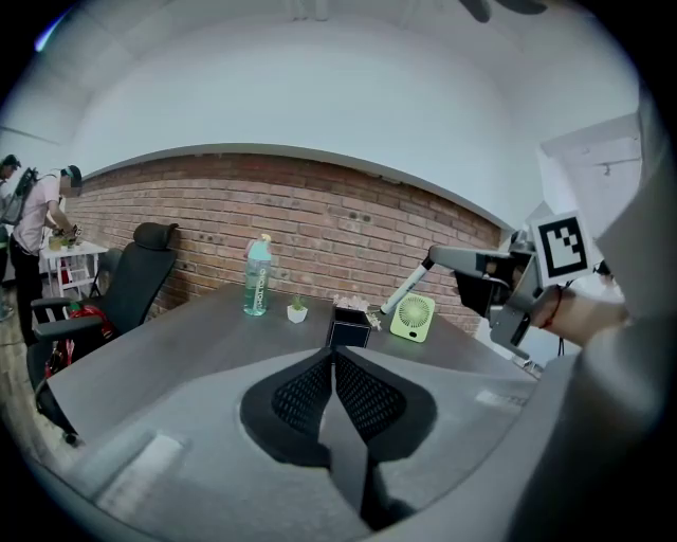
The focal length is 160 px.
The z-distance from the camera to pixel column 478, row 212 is 78.1 centimetres.
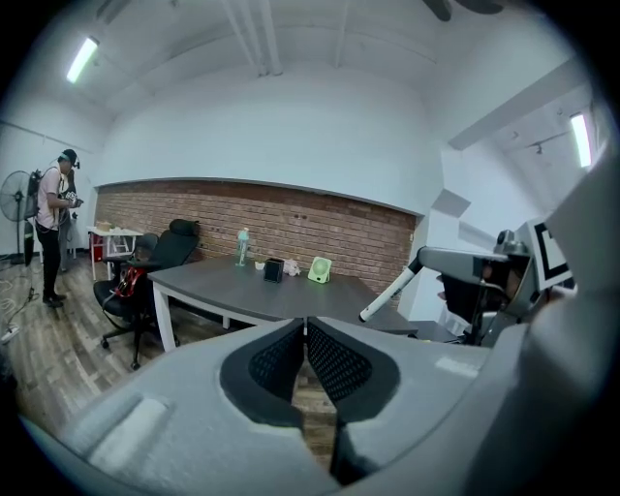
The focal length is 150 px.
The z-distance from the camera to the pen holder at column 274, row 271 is 81.6 centimetres.
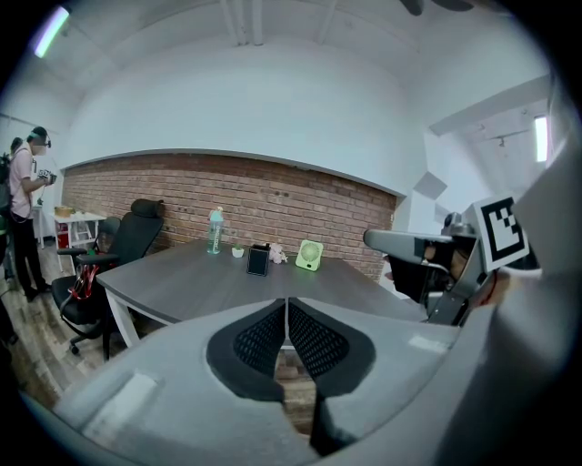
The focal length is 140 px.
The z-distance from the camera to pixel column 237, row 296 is 41.4 centimetres.
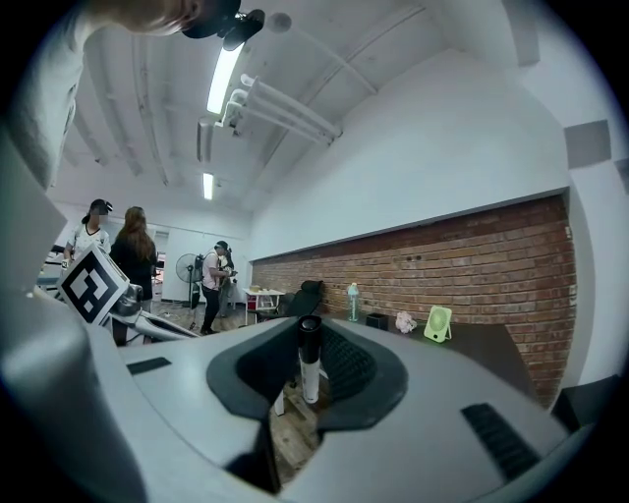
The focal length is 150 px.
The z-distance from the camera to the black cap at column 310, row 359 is 9.8 centimetres.
